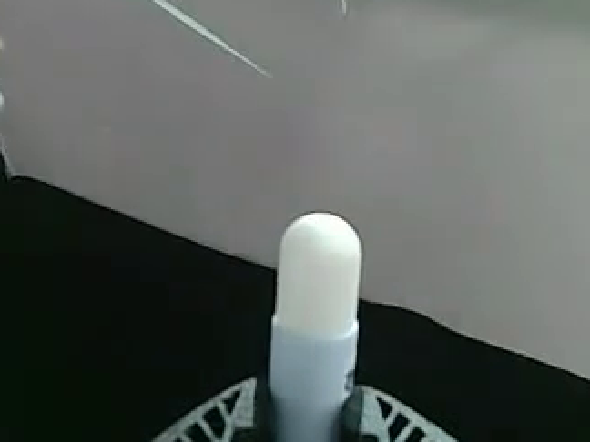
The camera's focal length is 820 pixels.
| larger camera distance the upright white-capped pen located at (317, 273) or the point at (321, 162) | point at (321, 162) |
